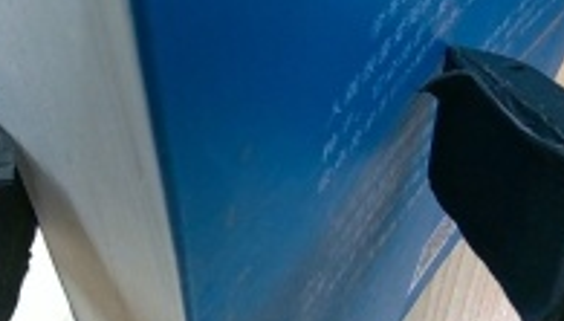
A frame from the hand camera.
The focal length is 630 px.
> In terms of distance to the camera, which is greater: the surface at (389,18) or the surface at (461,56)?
The surface at (461,56)
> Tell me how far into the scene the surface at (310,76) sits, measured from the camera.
6.1 cm
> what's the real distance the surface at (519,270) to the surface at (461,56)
3.0 cm
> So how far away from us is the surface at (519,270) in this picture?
8.4 cm
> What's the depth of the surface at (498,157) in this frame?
8.5 cm
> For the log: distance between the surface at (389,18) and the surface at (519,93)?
2.3 cm
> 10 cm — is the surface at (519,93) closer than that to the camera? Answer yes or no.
Yes
